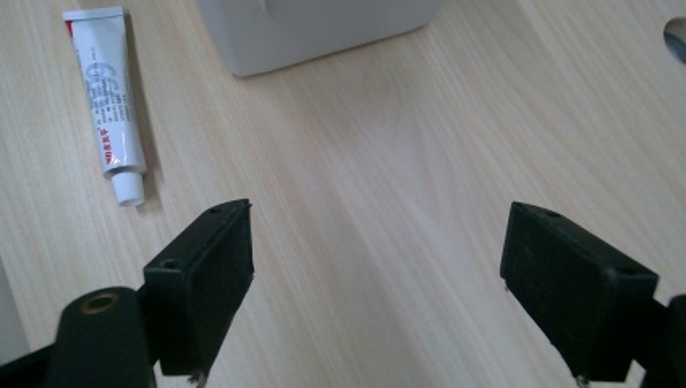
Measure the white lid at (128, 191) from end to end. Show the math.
Real size ≈ 1.9 cm
Endpoints: (125, 171), (130, 205)
Size in pixels = √((130 − 125)² + (205 − 171)²) = 34 px
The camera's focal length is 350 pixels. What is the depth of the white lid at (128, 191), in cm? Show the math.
Depth = focal length × real size / size in pixels = 350 × 1.9 / 34 = 19.6 cm
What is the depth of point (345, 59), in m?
0.250
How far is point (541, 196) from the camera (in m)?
0.246
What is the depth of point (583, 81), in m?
0.275
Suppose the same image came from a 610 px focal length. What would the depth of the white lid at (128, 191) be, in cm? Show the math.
Depth = focal length × real size / size in pixels = 610 × 1.9 / 34 = 34.1 cm
